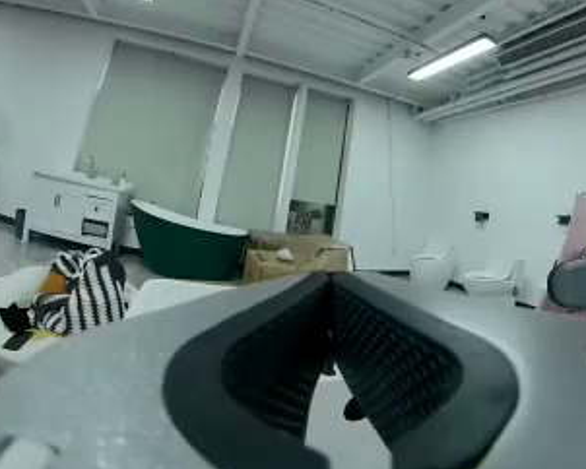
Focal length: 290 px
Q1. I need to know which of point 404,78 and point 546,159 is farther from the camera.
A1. As for point 404,78 and point 546,159, the farther away is point 404,78.

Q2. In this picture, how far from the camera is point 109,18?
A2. The photo places point 109,18 at a depth of 9 ft.

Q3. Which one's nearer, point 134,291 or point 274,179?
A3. Comparing how far point 134,291 and point 274,179 are from the camera, the nearer is point 134,291.

